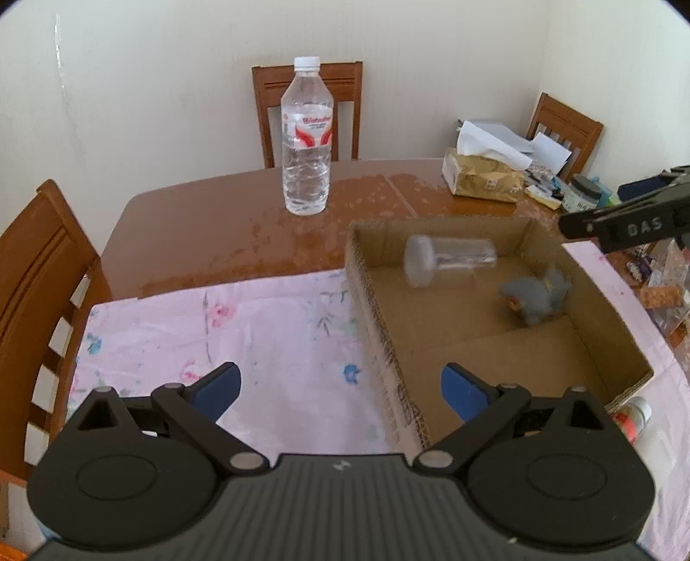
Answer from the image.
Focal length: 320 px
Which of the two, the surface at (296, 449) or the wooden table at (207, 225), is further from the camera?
The wooden table at (207, 225)
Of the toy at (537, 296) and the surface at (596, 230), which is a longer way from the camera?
The toy at (537, 296)
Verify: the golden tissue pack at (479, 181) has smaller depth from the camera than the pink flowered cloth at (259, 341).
No
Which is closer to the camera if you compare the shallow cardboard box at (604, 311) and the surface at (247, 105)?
The shallow cardboard box at (604, 311)
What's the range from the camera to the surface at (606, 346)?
245 mm
